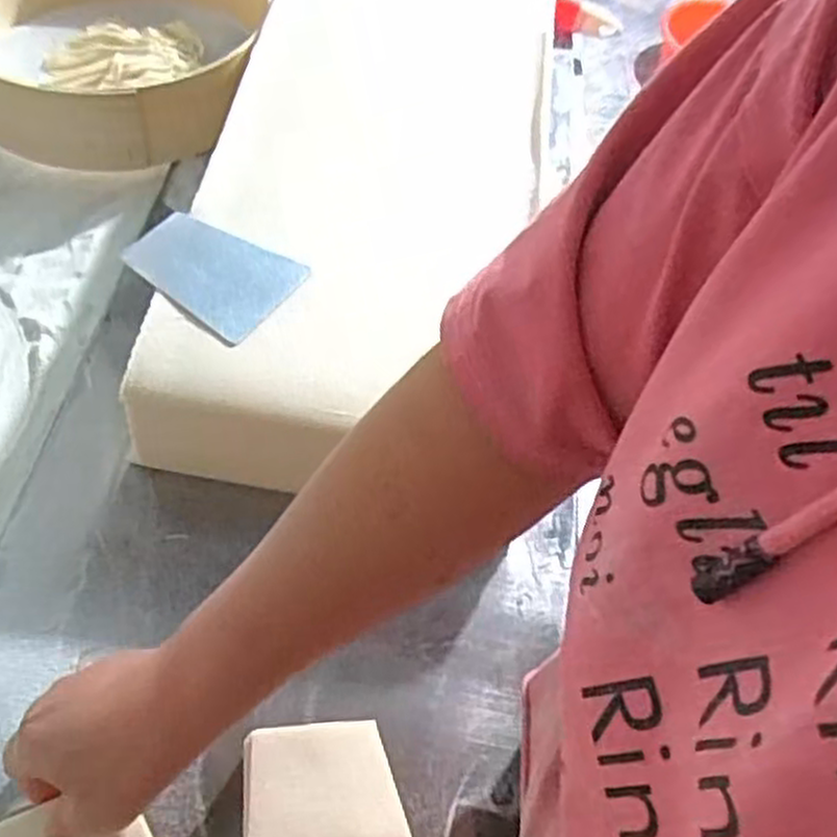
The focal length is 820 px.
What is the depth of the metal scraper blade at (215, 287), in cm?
53.8
